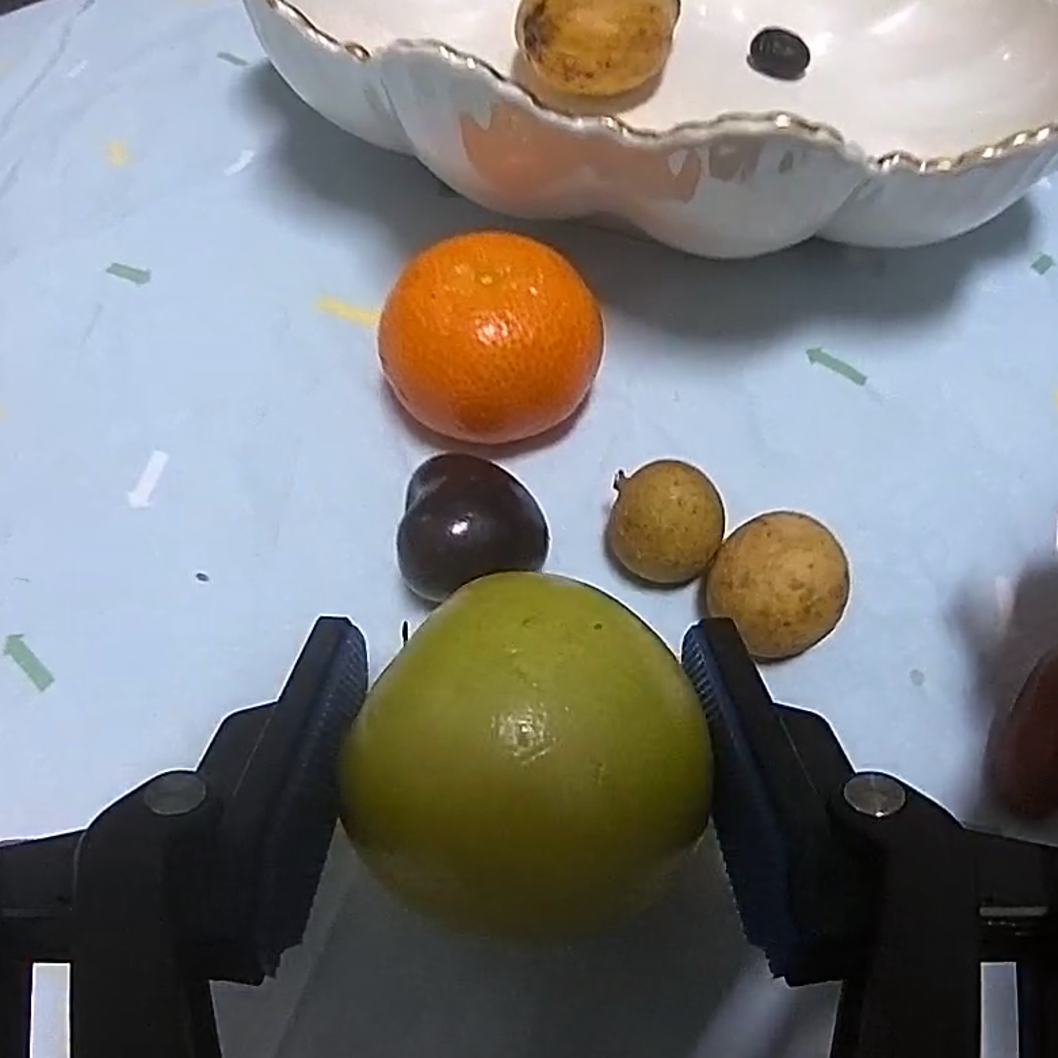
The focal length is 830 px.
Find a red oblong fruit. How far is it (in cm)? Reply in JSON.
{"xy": [1049, 732], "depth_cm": 12.1}
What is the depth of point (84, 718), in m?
0.136
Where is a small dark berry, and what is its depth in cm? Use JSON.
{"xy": [780, 50], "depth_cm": 25.3}
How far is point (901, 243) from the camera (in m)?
0.180
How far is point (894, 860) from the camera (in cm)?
6.5
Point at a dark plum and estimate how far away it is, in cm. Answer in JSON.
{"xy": [469, 542], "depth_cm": 14.1}
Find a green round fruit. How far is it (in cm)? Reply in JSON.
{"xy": [527, 752], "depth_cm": 8.3}
